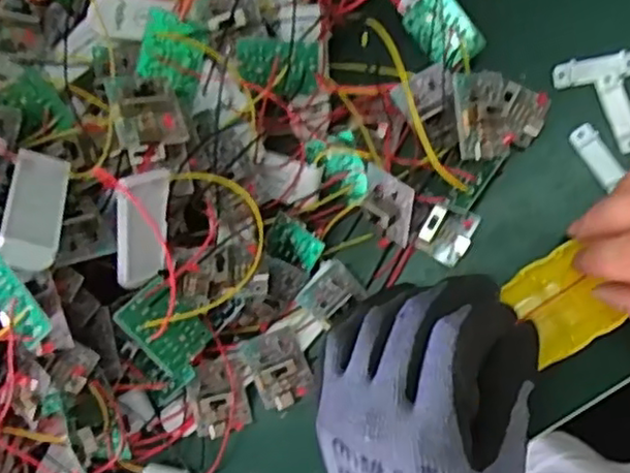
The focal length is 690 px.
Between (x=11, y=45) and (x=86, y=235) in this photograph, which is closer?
(x=86, y=235)

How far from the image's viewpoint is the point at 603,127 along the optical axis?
0.31m

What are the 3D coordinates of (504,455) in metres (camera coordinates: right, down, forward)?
(0.076, 0.088, 0.260)

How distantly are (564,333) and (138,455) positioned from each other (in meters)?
0.21

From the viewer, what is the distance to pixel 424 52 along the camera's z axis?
1.082 ft

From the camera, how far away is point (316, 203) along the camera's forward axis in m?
0.33

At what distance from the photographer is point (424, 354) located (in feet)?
0.82

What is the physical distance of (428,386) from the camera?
24.4cm

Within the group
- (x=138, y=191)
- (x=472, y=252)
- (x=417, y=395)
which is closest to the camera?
(x=417, y=395)

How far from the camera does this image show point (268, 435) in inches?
13.05

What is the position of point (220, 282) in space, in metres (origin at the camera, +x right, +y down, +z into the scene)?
(-0.039, 0.021, 0.301)

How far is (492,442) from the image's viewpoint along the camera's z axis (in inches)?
10.21

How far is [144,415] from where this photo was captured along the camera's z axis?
1.110ft

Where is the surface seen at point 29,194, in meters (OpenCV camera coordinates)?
(-0.109, -0.014, 0.284)

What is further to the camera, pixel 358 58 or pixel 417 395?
pixel 358 58

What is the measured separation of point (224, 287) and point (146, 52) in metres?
0.11

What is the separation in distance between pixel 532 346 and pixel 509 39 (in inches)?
5.69

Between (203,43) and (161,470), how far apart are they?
7.87 inches

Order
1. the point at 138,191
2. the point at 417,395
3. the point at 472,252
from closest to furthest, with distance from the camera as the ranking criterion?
the point at 417,395 < the point at 138,191 < the point at 472,252

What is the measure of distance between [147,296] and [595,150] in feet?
0.68

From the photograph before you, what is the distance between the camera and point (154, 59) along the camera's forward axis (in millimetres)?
316

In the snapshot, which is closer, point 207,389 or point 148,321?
point 148,321

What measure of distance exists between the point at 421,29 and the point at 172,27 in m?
0.11
